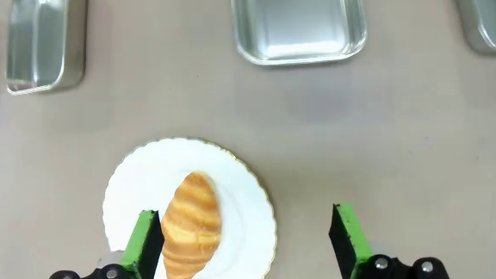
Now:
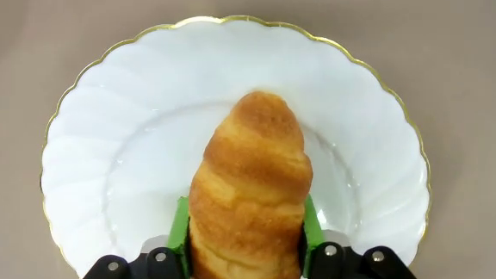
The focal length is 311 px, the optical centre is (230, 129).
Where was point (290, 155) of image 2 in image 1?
[205, 191]
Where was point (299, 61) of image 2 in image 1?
[215, 157]
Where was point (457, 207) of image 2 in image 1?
[303, 236]
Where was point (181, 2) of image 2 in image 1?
[177, 127]
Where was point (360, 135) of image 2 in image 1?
[239, 189]
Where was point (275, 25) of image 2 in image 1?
[207, 143]
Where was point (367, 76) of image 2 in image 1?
[241, 165]
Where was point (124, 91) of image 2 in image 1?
[150, 159]
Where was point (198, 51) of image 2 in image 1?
[180, 149]
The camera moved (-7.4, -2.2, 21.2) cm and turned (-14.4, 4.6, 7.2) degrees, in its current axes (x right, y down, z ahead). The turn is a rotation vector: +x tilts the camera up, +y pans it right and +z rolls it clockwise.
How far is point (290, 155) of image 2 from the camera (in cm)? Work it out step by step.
Same point in image 1: (205, 191)
Lens distortion: small
Without the rotation = (205, 191) rotated by (14.4, -4.6, -7.2) degrees = (183, 117)
Parallax in x = 183 - 290 = -107 px
Pixels from centre = 183 - 230 = -47 px
Depth = (focal length · move right - pixels from centre · move ahead) / parallax = (311 · (-7.4) - (-47) · 21.2) / (-107) = (-2301.4 - (-996.4)) / (-107) = -1305 / (-107) = 12.2 cm
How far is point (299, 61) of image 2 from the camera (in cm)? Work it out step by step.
Same point in image 1: (215, 157)
Lens distortion: small
Without the rotation = (215, 157) rotated by (14.4, -4.6, -7.2) degrees = (188, 82)
Parallax in x = 188 - 299 = -111 px
Pixels from centre = 188 - 230 = -42 px
Depth = (focal length · move right - pixels from centre · move ahead) / parallax = (311 · (-7.4) - (-42) · 21.2) / (-111) = (-2301.4 - (-890.4)) / (-111) = -1411 / (-111) = 12.7 cm
